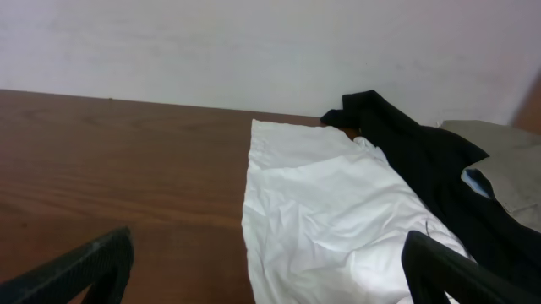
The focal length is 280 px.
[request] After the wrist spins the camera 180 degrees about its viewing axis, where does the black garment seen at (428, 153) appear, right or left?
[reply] Left.
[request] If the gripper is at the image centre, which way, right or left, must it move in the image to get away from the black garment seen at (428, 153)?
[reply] Left.
